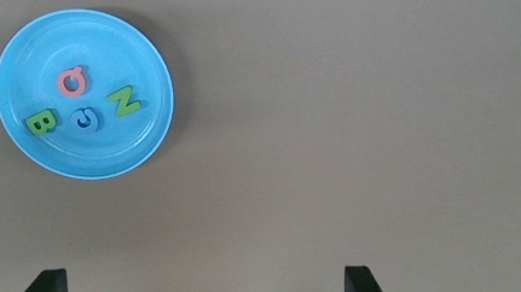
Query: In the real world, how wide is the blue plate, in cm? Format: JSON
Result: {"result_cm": 19.7}
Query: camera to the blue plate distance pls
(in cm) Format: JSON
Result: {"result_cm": 53.3}
